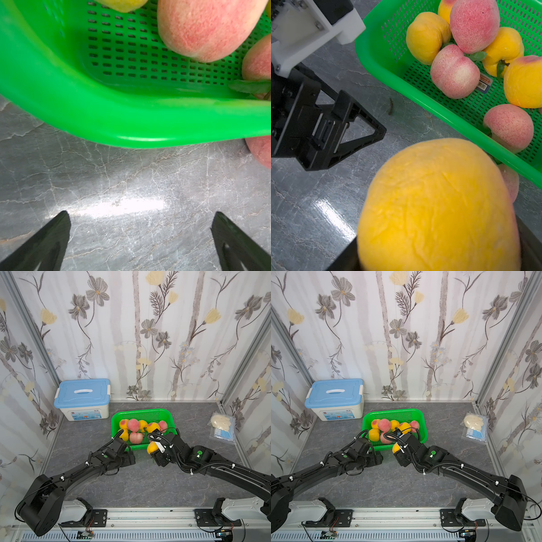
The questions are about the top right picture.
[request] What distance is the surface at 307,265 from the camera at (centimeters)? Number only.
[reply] 28.7
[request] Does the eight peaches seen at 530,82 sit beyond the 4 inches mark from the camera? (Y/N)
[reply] Y
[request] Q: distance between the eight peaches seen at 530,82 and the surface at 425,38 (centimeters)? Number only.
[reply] 17.2
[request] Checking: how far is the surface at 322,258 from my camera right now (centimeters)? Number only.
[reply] 28.7
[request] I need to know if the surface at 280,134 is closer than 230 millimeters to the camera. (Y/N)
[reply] Y
